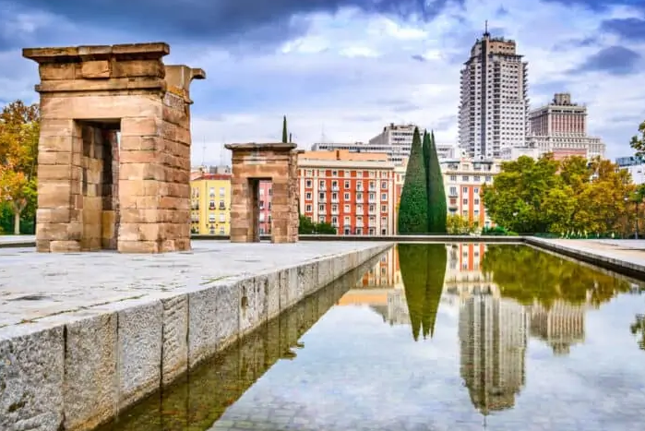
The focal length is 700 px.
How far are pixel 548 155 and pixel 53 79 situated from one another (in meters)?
63.5

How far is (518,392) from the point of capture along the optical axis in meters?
5.90

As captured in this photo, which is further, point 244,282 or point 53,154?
point 53,154

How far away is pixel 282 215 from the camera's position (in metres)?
31.8

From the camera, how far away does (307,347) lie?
26.4 feet

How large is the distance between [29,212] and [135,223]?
41.6 m

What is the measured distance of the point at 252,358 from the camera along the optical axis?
7.37m

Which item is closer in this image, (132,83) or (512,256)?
(132,83)

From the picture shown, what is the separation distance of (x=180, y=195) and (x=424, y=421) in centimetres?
1332

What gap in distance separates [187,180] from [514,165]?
2289 inches

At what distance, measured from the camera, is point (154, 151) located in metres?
16.0

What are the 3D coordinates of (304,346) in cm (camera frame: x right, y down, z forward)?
(-21, 153, 813)

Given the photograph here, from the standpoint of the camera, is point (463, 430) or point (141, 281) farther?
point (141, 281)

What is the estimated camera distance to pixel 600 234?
71.1 m

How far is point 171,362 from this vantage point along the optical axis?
19.3ft

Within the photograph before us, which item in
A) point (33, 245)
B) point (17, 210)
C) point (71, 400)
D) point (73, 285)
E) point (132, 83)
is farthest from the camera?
point (17, 210)

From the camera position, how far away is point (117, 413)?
4.83 metres

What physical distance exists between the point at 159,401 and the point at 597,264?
2078 cm

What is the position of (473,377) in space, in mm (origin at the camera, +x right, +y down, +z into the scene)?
(1405, 1508, 6483)

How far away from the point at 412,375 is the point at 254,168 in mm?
25399

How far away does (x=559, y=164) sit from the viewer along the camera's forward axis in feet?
240

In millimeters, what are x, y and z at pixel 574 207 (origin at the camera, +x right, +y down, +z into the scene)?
(23669, -779, 65810)

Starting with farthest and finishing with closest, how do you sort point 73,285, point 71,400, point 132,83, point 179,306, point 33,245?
point 33,245 > point 132,83 > point 73,285 > point 179,306 > point 71,400
